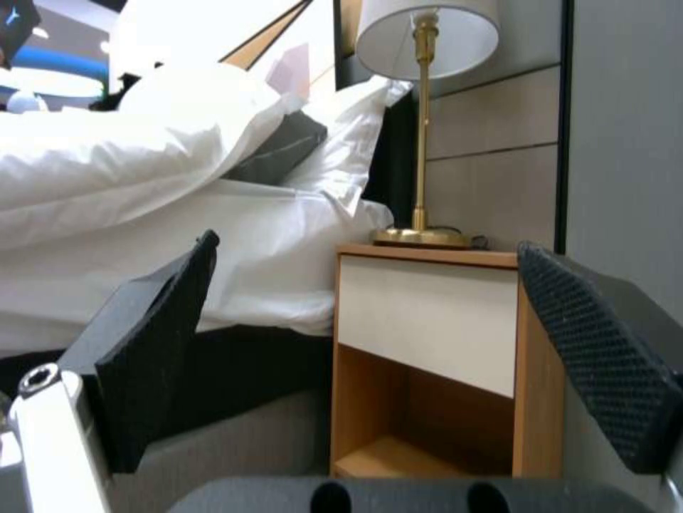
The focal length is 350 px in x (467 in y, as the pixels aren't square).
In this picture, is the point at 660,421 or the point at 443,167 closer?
the point at 660,421

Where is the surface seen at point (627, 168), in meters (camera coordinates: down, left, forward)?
(-0.128, -0.546, 0.651)

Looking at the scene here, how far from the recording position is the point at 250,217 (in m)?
0.654

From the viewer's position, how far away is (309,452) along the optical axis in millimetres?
815

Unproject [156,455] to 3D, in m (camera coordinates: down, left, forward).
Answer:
(0.238, 0.297, 0.551)

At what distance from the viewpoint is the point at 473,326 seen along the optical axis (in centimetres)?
55.0

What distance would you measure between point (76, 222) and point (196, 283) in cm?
45.2

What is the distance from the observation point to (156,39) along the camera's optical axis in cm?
243.0

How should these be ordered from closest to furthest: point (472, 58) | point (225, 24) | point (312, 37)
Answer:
point (472, 58) → point (312, 37) → point (225, 24)

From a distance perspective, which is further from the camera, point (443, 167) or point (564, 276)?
point (443, 167)

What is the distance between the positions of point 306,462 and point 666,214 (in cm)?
80.9

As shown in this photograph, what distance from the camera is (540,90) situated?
75.4 cm

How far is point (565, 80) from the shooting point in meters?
0.721

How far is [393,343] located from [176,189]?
0.423m

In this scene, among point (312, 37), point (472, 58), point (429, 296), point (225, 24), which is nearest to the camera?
point (429, 296)

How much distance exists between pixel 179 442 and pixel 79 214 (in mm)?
316

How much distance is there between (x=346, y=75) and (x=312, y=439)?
0.843m

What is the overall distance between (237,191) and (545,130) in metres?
0.659

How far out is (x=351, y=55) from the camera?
112.5 centimetres

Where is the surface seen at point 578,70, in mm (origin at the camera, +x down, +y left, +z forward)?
(-290, -489, 704)

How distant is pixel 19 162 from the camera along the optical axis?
0.393 m

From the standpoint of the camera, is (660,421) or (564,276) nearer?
(660,421)

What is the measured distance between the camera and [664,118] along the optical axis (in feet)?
2.011
